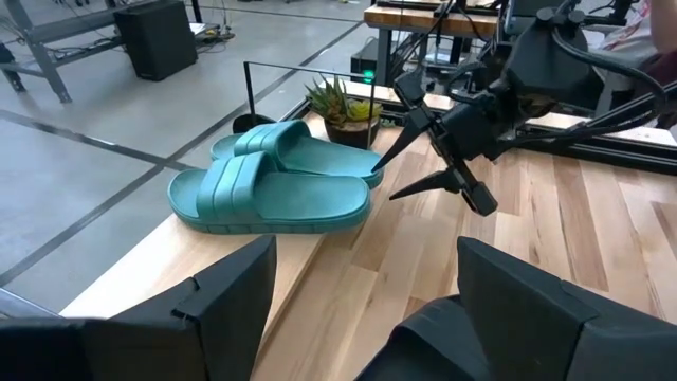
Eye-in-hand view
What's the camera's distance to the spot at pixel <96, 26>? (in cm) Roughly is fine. approx. 298 cm
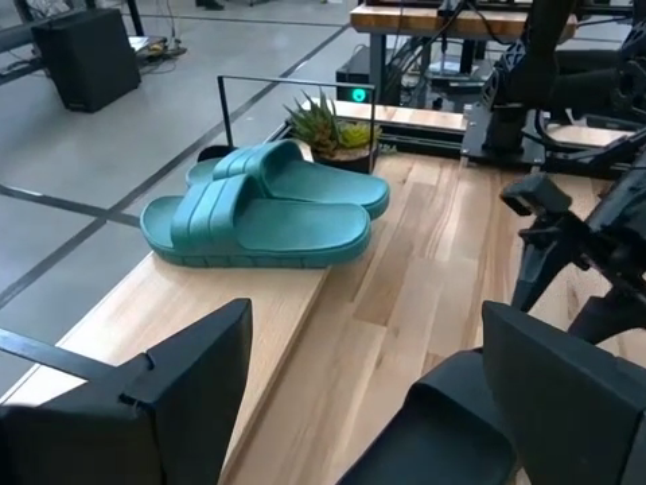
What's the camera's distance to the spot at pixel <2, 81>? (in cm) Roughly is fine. approx. 310 cm
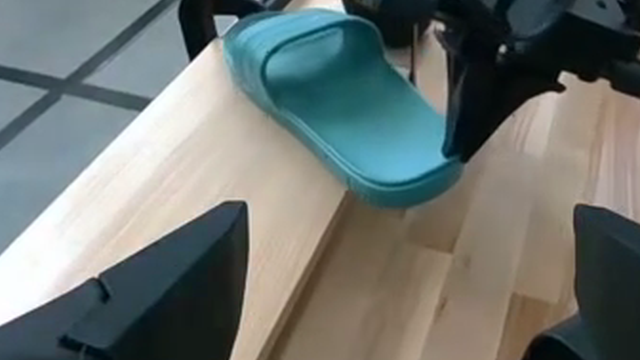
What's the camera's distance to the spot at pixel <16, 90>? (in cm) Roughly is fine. approx. 225 cm
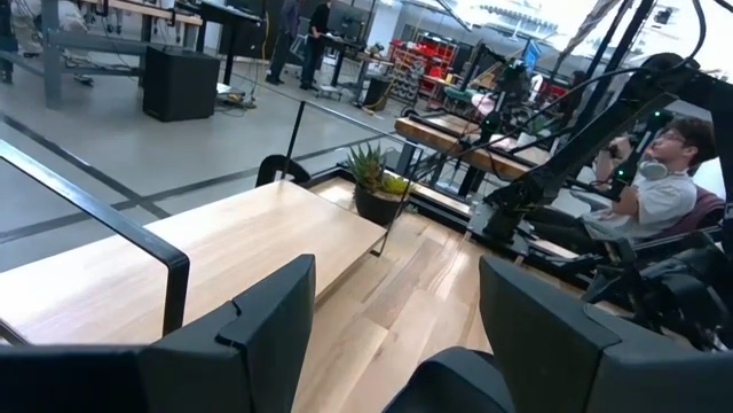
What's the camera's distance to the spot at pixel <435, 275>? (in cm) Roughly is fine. approx. 58 cm
